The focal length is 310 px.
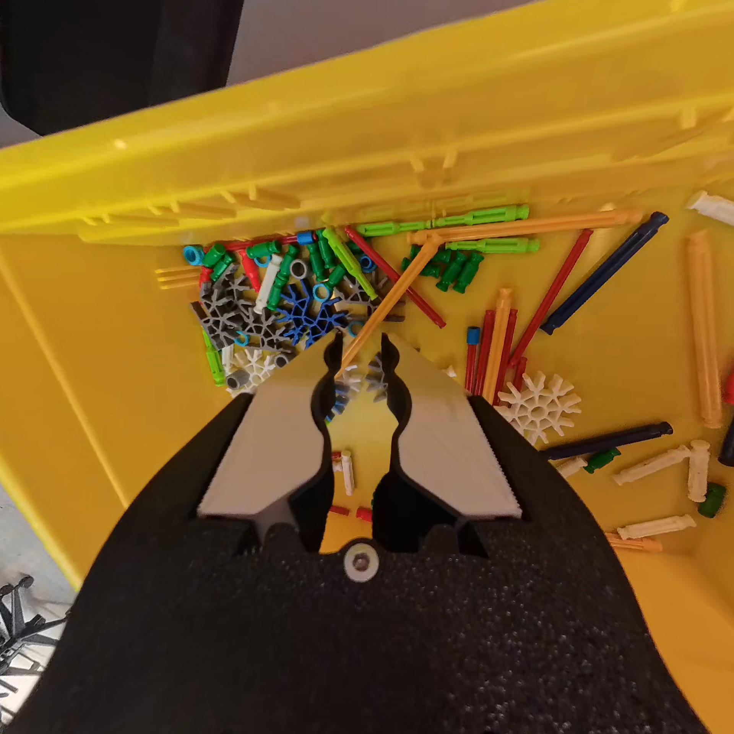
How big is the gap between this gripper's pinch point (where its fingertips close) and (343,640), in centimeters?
12.1

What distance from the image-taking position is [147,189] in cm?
7.2

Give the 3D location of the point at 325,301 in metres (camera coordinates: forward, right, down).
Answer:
(0.152, -0.020, -0.032)

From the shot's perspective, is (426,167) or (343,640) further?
(426,167)

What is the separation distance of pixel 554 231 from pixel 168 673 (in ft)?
0.54

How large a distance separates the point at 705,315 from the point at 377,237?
0.14 meters

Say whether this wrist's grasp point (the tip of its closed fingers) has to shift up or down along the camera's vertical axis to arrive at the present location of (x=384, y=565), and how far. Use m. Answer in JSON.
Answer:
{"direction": "down", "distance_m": 0.048}

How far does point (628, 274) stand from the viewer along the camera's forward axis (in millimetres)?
125

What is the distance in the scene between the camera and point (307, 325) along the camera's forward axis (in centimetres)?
16.0

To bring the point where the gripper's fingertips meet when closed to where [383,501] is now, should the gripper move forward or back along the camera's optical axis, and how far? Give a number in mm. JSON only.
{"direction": "forward", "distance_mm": 47}

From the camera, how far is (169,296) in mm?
154

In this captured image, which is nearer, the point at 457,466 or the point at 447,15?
the point at 457,466

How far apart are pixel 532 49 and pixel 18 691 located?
14.040 ft

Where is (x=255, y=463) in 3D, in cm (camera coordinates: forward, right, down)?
(7.4, -2.7, 2.3)

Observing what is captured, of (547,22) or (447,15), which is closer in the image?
(547,22)

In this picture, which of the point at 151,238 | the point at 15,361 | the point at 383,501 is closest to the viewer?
the point at 15,361

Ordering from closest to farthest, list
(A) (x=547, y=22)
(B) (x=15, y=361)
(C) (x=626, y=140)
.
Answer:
1. (A) (x=547, y=22)
2. (C) (x=626, y=140)
3. (B) (x=15, y=361)

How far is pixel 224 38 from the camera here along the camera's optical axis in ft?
0.42

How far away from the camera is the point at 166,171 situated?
0.206 feet

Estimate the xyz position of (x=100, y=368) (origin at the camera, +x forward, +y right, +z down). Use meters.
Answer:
(0.127, -0.110, 0.001)

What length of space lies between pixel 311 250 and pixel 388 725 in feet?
0.48

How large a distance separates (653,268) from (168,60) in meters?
0.22

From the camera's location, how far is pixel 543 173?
3.11 inches

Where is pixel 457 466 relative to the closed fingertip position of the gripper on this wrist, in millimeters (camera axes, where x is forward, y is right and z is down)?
(-79, 22, 38)

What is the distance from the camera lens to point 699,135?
63mm

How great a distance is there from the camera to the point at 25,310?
0.344 ft

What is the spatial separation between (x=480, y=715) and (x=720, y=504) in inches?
7.52
